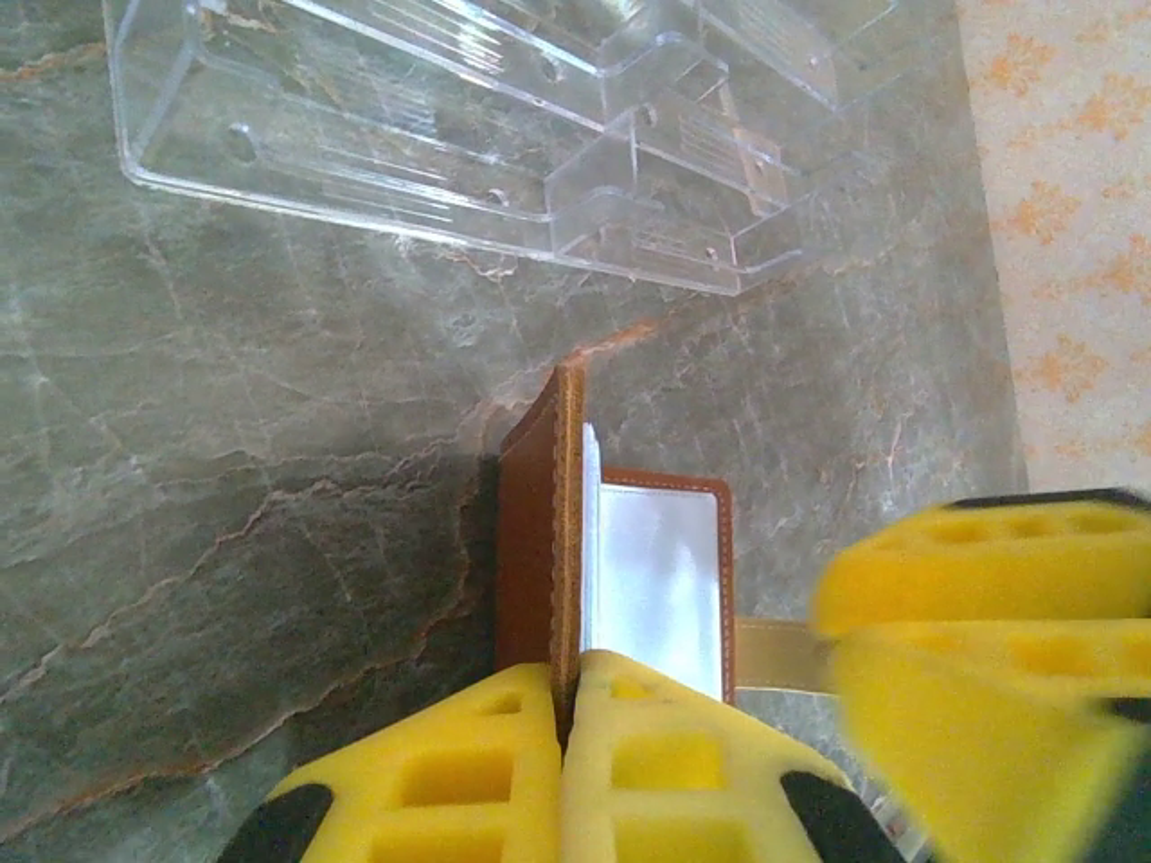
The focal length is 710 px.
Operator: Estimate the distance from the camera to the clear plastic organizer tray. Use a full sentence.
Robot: From the lens, the clear plastic organizer tray is about 23.1 cm away.
